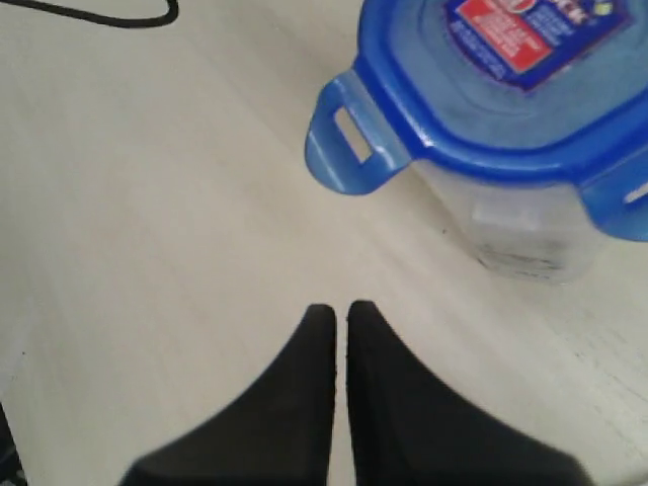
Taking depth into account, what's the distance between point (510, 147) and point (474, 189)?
1.6 centimeters
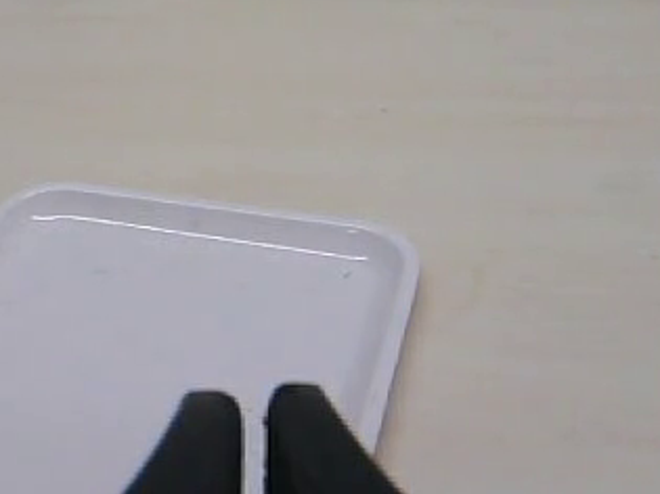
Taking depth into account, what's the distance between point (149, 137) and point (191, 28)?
14.0 centimeters
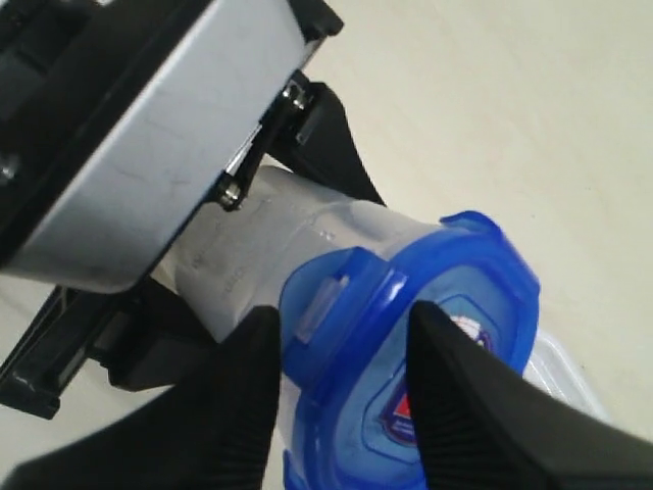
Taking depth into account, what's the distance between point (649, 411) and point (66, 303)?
33.7 centimeters
